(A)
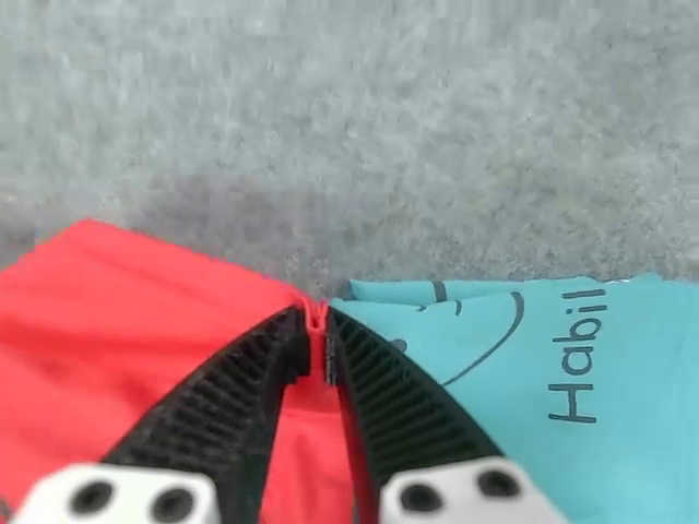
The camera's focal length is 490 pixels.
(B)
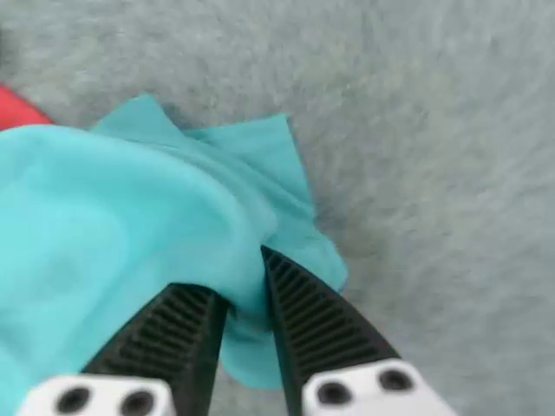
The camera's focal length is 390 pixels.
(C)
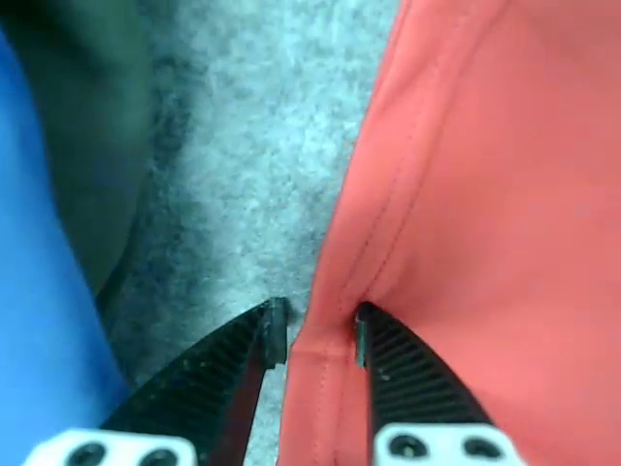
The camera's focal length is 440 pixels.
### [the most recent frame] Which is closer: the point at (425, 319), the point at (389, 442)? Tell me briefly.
the point at (389, 442)

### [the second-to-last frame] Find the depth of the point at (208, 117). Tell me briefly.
21.6 centimeters from the camera.

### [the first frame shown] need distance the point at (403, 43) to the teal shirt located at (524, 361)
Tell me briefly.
approx 13.8 centimeters

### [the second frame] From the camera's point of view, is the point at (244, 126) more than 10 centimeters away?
Yep.

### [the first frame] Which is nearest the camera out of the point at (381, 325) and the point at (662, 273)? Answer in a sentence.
That's the point at (381, 325).

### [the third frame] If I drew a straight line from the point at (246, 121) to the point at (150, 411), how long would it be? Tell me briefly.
Best guess: 5.8 centimeters.

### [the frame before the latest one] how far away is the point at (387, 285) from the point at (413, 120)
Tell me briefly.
Somewhere around 9.7 centimeters.

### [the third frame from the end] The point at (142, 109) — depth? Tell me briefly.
Around 18.9 centimeters.

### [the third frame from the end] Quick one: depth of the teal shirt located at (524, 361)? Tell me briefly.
Depth: 20.1 centimeters.

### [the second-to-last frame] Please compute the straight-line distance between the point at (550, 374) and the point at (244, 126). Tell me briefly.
Estimated: 22.9 centimeters.

